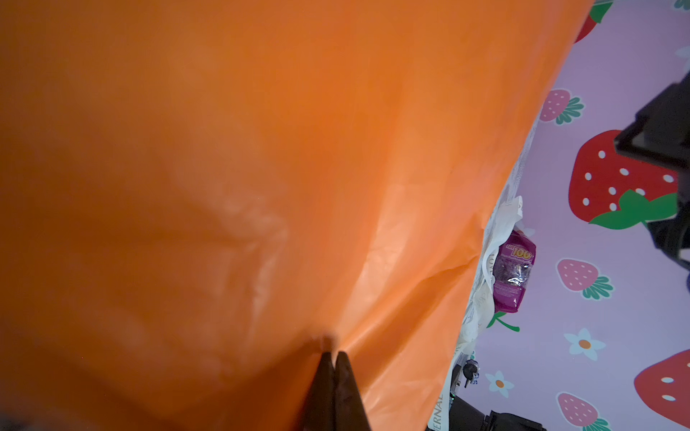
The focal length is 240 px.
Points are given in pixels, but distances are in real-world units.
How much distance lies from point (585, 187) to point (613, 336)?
0.30 m

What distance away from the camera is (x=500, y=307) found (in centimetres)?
52.8

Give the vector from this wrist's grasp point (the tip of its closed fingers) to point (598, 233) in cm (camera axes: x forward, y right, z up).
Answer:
(41.2, 55.6, 3.6)

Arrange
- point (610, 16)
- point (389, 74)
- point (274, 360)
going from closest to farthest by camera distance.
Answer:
point (389, 74)
point (274, 360)
point (610, 16)

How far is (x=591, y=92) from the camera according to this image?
19.59 inches

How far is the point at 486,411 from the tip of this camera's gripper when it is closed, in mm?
828

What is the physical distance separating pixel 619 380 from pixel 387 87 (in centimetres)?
79.8

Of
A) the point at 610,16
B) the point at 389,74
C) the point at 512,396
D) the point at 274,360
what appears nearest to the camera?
the point at 389,74

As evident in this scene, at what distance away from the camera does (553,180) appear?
543mm

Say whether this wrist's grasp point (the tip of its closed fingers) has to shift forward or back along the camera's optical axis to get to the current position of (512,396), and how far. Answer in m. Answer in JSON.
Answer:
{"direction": "forward", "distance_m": 0.528}

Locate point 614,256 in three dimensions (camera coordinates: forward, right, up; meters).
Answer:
(0.493, 0.574, -0.060)

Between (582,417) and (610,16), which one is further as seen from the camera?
(582,417)

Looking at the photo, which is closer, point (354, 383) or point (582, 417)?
point (354, 383)

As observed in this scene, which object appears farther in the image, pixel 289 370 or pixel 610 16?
pixel 610 16

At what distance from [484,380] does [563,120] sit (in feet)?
2.08

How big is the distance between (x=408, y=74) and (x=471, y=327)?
17.18 inches

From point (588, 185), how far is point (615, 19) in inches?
11.85

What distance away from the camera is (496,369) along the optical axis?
0.64 m

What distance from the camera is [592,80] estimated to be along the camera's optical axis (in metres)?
0.50

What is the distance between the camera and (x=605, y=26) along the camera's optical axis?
480 mm

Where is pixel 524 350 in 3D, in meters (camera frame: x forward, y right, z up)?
(0.600, 0.473, -0.292)

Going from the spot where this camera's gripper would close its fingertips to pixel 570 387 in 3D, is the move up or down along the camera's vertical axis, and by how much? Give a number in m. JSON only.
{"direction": "down", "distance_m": 0.296}

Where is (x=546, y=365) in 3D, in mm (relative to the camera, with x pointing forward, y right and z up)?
(575, 506, -315)

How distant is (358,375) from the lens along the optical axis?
111mm

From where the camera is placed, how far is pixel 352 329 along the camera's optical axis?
0.347 ft

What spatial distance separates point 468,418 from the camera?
0.41 metres

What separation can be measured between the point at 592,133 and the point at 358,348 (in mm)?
694
